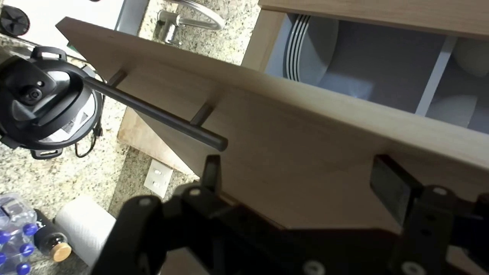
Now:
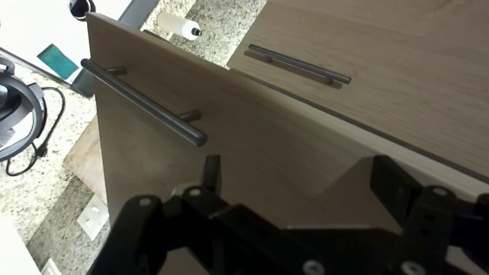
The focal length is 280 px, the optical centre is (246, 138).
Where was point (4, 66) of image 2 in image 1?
[56, 55]
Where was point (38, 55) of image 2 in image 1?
[67, 45]
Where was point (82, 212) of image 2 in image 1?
[146, 177]
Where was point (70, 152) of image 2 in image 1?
[120, 128]
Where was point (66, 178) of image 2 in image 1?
[123, 152]
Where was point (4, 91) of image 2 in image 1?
[67, 78]
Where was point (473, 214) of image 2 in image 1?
on the gripper
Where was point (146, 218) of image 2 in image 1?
on the gripper
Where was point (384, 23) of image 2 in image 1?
out of view
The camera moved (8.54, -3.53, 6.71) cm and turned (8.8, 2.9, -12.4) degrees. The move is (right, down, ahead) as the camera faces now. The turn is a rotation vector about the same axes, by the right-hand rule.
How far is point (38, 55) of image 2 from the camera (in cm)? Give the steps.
In image 1: (67, 45)
Lens distortion: small
Without the rotation = (67, 45) rotated by (-8.8, -2.9, 12.4) degrees = (75, 52)
Disparity in x = 75 − 38 = 37 px
Pixels from centre = 75 − 246 = -171 px
Depth = (focal length × move right − pixels from centre × move ahead) / disparity = (280 × 8.54 − (-171) × 6.71) / 37 = (2391.2 − (-1147.41)) / 37 = 3538.61 / 37 = 95.6 cm
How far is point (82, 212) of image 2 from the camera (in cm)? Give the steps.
In image 1: (146, 177)
Lens distortion: small
Without the rotation = (146, 177) rotated by (-8.8, -2.9, 12.4) degrees = (116, 198)
Disparity in x = 116 − 82 = 34 px
Pixels from centre = 116 − 246 = -130 px
Depth = (focal length × move right − pixels from centre × move ahead) / disparity = (280 × 8.54 − (-130) × 6.71) / 34 = (2391.2 − (-872.3)) / 34 = 3263.5 / 34 = 96.0 cm
